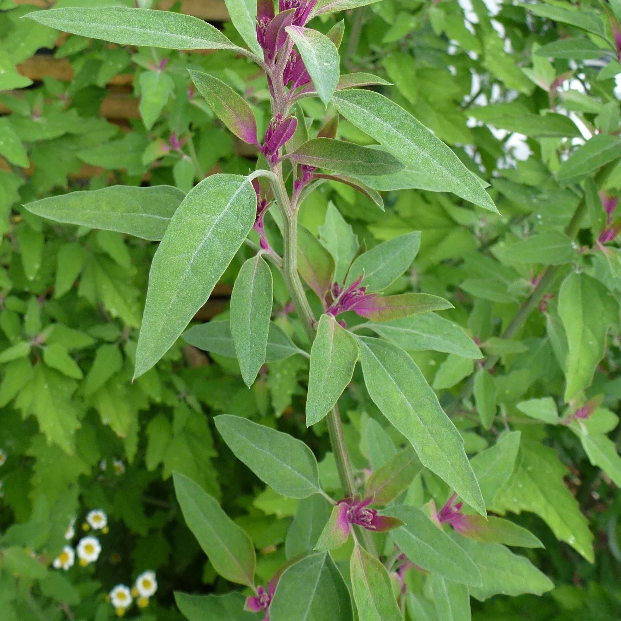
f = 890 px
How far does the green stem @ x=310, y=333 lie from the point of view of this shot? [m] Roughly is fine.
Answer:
I'd estimate 0.34 m.
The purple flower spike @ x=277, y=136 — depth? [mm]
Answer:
295 mm or so.
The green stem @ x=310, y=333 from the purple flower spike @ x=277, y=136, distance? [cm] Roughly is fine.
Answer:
The distance is about 8 cm.
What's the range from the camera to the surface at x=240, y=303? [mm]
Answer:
Maybe 301 mm.
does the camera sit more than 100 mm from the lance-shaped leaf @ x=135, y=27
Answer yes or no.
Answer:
Yes
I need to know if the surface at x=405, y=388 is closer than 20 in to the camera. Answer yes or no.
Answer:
Yes
